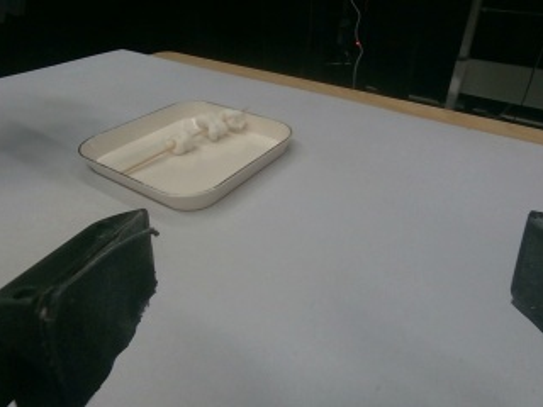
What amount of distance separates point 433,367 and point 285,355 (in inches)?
2.82

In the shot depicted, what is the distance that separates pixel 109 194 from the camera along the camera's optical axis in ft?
0.984

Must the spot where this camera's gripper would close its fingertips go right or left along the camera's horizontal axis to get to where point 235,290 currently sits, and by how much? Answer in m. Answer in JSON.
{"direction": "left", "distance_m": 0.037}

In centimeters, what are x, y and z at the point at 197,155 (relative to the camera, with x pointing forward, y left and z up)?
(34.8, 6.8, 4.5)

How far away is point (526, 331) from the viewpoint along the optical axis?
0.185m

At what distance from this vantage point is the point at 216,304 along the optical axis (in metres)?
0.209

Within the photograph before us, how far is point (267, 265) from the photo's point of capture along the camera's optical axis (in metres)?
0.232

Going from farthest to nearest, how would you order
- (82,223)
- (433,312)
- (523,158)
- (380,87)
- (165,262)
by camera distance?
(380,87) → (523,158) → (82,223) → (165,262) → (433,312)

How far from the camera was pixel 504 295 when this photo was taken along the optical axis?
0.205m

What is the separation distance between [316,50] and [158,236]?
1627 mm

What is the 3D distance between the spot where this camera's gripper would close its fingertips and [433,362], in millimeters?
114

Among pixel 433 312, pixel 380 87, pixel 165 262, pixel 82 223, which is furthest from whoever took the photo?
pixel 380 87

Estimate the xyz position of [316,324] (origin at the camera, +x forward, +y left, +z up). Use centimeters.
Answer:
(19.5, -2.4, -6.5)

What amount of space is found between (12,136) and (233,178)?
0.264 metres

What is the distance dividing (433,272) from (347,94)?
37.4 cm

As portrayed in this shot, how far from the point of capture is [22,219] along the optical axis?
27.8cm

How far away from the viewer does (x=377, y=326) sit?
19.3cm

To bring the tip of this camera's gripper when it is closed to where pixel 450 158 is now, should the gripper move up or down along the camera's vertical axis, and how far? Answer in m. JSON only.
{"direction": "up", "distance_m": 0.049}

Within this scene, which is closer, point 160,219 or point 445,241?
point 445,241

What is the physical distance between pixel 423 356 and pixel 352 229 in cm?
10.0

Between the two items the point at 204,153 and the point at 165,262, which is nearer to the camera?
the point at 165,262

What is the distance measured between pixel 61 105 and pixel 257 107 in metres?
0.235

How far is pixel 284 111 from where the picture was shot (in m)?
0.437

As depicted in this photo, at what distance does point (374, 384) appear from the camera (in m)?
0.168

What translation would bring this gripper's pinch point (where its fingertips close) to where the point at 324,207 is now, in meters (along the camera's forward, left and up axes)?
(0.168, -0.025, 0.003)

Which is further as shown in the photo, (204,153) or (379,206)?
(204,153)

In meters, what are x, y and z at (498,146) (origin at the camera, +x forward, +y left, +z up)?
(0.352, -0.226, 0.057)
